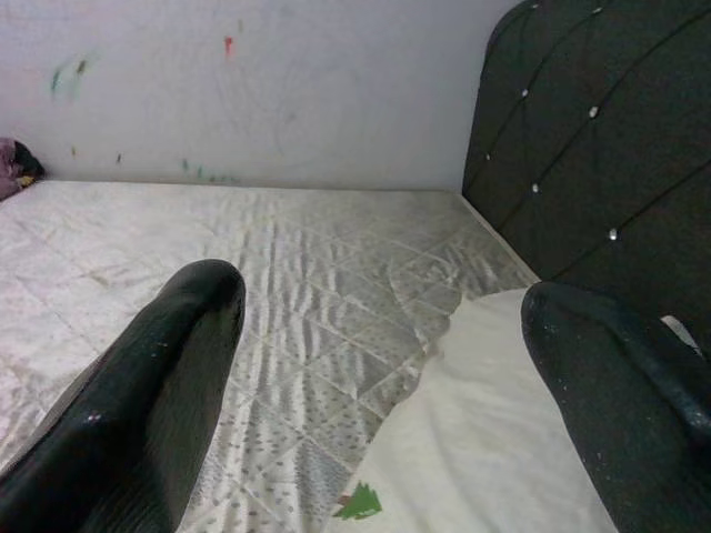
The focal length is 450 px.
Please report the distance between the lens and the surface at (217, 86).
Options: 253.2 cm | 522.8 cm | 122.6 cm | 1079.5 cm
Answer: 122.6 cm
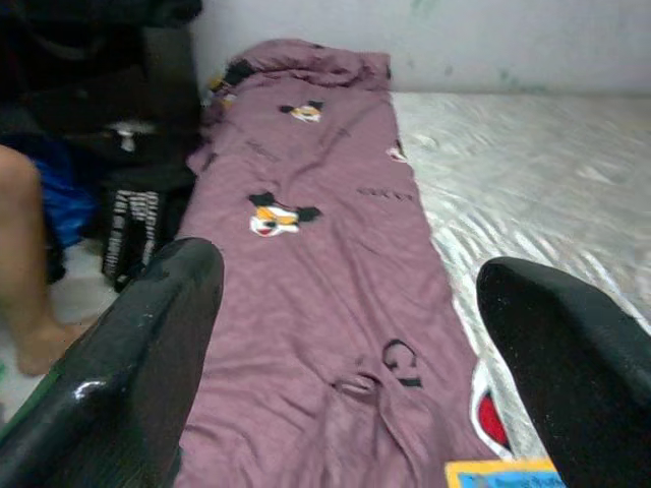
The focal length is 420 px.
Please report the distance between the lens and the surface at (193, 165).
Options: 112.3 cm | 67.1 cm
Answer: 112.3 cm
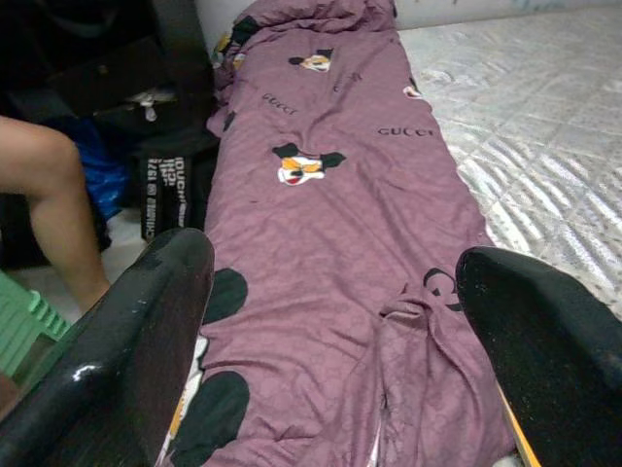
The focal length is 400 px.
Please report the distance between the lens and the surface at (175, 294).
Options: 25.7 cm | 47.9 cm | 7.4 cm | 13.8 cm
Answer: 7.4 cm
